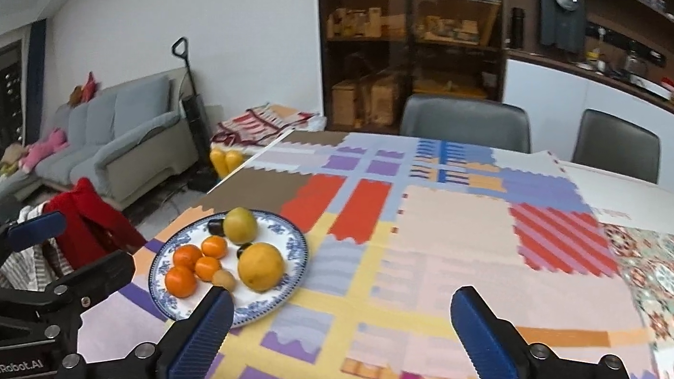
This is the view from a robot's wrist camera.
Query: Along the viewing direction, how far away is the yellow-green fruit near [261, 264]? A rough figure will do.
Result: Roughly 31 centimetres.
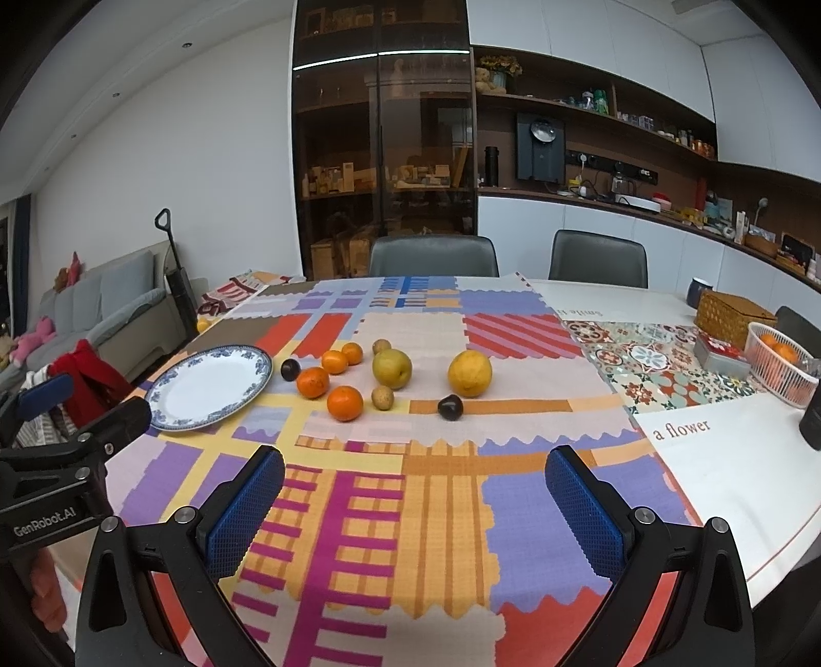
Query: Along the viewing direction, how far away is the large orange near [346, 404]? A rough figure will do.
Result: Roughly 34 centimetres.
